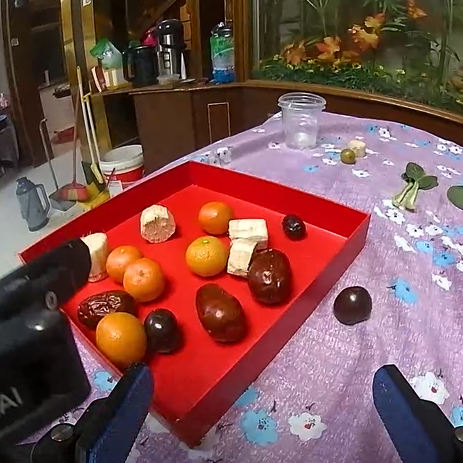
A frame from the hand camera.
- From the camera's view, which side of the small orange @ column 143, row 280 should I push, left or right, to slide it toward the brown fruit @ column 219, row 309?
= left
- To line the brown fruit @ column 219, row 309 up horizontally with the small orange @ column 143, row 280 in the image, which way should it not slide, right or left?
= right
